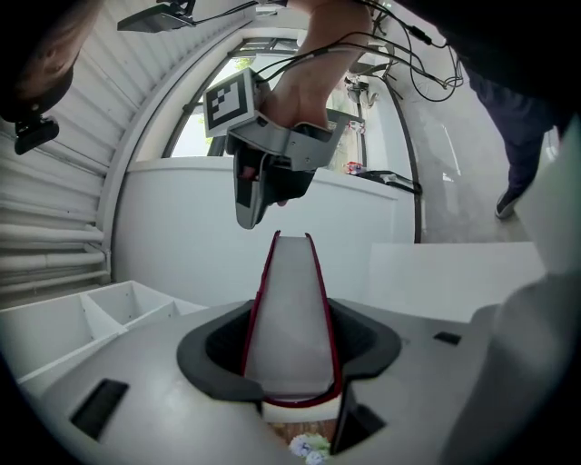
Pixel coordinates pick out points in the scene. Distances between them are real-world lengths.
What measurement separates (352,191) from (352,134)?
0.927m

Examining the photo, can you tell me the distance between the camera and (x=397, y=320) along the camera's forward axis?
60 millimetres

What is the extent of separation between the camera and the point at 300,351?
7.0 centimetres

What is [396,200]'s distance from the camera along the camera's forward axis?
2.908 feet

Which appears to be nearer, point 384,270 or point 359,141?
point 384,270

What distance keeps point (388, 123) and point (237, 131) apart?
1625mm

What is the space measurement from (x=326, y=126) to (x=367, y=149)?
147.4 cm

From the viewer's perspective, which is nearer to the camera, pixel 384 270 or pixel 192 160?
pixel 384 270

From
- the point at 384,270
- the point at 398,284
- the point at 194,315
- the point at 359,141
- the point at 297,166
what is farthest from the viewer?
the point at 359,141

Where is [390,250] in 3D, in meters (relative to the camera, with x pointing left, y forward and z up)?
(-0.377, 0.442, -0.069)

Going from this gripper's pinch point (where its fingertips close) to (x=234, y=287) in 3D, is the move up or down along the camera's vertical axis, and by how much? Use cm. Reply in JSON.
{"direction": "down", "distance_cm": 31.2}

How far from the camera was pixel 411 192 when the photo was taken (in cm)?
89.8

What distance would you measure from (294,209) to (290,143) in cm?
72.7

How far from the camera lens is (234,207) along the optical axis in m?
0.852

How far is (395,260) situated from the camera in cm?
41.2

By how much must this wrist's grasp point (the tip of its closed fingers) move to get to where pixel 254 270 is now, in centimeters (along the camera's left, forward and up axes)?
(23.1, 72.5, -19.1)

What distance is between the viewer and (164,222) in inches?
32.05

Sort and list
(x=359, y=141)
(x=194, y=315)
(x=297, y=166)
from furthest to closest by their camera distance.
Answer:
(x=359, y=141) > (x=297, y=166) > (x=194, y=315)

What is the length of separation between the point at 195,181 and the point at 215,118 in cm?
98.4

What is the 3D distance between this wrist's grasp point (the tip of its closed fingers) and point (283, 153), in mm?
139

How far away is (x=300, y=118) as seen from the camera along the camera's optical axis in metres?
0.124

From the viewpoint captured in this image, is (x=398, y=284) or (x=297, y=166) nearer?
(x=297, y=166)

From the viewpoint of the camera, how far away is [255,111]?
102mm

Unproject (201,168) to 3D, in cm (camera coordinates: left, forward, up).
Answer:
(64.0, 84.7, 46.2)

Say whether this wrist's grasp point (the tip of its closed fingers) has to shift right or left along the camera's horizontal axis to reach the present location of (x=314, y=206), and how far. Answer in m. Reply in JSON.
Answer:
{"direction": "right", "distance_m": 0.151}

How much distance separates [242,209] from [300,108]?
0.456 ft

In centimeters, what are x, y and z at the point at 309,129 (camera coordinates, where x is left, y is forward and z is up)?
(-2.1, 12.8, 11.1)
